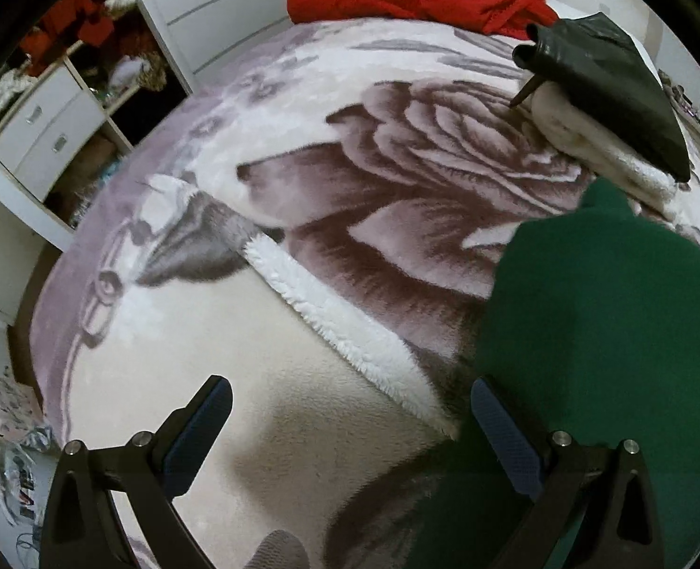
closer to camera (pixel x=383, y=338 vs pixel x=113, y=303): pixel x=383, y=338
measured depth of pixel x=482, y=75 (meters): 0.340
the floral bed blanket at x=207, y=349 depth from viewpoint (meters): 0.204
